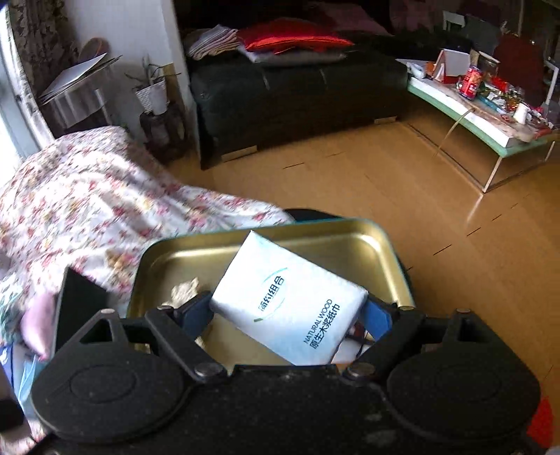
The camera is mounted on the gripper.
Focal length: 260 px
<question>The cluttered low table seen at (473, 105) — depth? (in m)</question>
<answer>0.763 m</answer>
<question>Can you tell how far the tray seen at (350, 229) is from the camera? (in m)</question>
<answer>0.315 m</answer>
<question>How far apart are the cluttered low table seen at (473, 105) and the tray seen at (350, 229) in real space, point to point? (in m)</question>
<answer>0.952 m</answer>
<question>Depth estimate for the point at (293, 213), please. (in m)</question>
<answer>0.445 m</answer>
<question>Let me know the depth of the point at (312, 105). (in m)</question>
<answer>0.983 m</answer>
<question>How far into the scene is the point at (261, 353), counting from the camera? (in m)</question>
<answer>0.238 m</answer>
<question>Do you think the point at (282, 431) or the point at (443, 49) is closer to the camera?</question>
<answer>The point at (282, 431)</answer>
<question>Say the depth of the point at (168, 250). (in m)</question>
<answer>0.310 m</answer>
